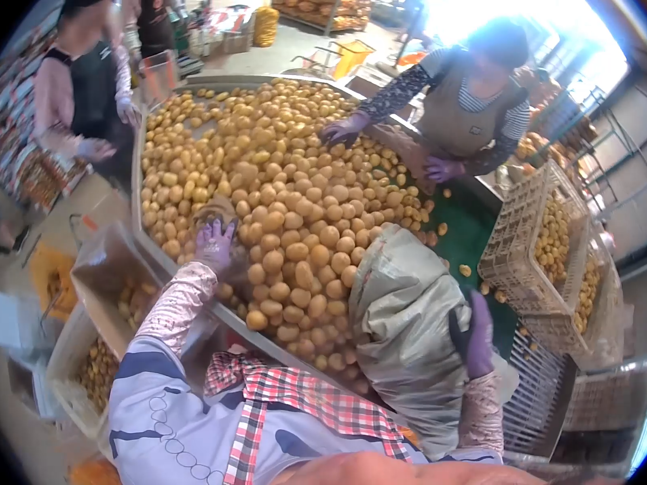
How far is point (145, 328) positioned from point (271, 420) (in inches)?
9.37

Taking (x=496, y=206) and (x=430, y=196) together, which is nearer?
(x=430, y=196)

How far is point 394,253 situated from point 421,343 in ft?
0.662

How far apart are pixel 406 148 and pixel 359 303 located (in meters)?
0.678

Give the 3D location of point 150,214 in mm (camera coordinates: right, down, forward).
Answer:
(-466, -76, 548)

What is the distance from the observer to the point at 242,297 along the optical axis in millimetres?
553

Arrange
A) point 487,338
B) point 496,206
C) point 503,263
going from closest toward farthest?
point 487,338 < point 503,263 < point 496,206

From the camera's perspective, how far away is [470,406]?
30.0 centimetres

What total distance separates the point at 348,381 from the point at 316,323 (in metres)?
0.160

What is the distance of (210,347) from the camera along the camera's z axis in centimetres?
113.9

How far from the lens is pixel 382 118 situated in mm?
896

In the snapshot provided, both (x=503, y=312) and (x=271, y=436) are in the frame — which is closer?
(x=271, y=436)

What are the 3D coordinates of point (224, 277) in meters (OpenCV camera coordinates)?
(-0.232, 0.082, 0.545)

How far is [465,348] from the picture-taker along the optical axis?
33.8 cm

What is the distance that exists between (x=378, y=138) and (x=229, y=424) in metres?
0.938

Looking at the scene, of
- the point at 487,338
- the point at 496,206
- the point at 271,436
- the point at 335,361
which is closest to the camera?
the point at 271,436

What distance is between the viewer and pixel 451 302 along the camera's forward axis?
496 millimetres

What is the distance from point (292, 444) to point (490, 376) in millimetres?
328

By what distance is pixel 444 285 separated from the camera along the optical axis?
52.8cm

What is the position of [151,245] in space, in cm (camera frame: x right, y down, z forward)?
(-43.7, 0.4, 52.0)

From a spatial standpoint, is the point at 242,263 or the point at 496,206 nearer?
the point at 242,263

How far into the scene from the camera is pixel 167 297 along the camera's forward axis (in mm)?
352

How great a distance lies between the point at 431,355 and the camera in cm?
40.8
